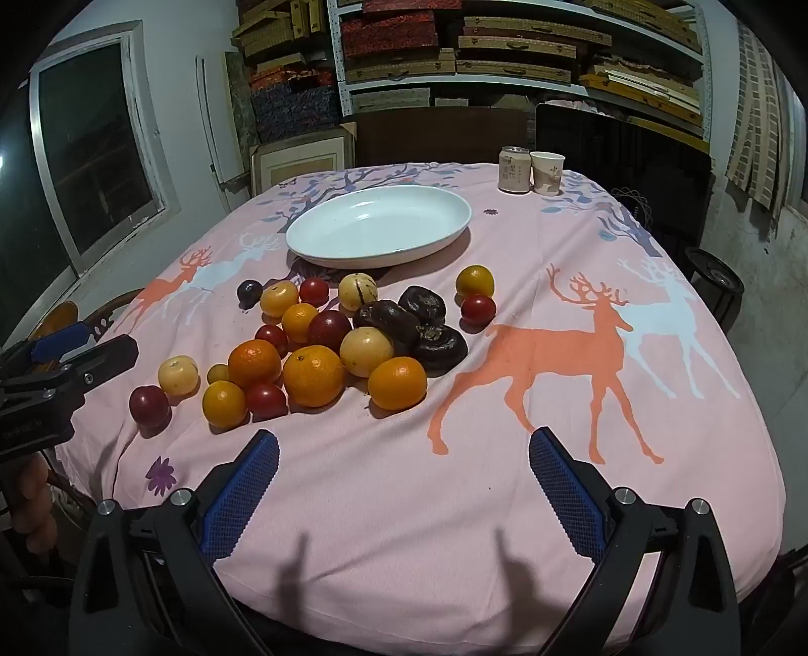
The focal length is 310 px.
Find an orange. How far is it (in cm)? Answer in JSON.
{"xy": [312, 370], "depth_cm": 20.5}
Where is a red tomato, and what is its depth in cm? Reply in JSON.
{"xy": [312, 288], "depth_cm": 30.9}
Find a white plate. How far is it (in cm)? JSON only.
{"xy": [397, 224], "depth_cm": 43.3}
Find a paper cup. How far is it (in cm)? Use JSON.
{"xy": [548, 165], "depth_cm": 47.8}
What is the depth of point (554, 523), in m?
0.142
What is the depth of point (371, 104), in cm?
120.0
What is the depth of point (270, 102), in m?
1.248
